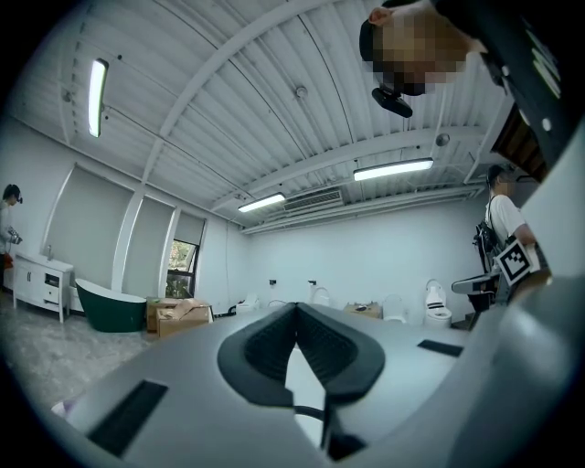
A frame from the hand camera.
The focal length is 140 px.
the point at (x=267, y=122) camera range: 1.38 meters
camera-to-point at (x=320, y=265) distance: 3.07 meters
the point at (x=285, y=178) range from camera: 2.13 meters
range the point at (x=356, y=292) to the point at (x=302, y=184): 2.39 meters
